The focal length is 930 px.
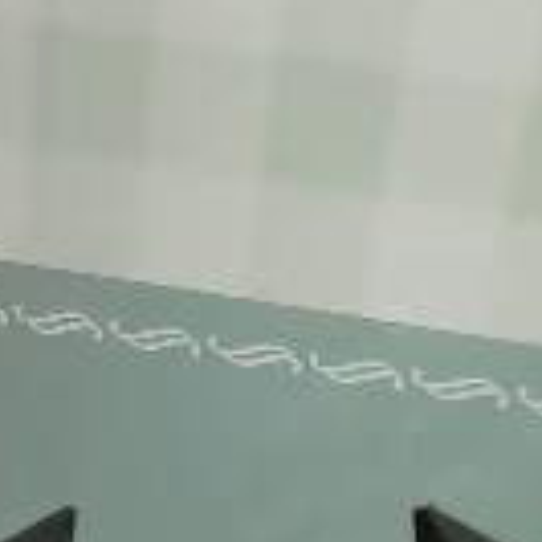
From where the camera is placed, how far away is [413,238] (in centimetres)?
31.3

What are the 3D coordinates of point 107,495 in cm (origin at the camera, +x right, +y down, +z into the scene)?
(-6.0, 8.3, 33.8)

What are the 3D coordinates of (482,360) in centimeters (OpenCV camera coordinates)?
(7.2, 3.0, 31.7)

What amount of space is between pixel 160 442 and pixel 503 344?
0.409 feet

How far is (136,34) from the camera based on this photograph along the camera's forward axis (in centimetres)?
31.1

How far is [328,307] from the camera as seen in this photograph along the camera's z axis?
0.320 m

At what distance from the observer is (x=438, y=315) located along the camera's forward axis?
31.7 centimetres

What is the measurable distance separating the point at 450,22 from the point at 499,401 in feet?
0.409

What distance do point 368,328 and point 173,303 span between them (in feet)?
0.223

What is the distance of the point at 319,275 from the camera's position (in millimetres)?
319

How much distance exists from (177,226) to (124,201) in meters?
0.020

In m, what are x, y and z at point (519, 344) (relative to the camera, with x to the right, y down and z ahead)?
(0.083, 0.025, 0.315)

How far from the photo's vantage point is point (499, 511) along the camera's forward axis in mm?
324

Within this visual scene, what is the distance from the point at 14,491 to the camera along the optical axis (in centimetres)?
34.2

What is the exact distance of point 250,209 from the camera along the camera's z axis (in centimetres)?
31.7

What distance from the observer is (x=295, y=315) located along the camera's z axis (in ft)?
1.055

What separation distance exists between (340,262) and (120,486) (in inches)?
4.55
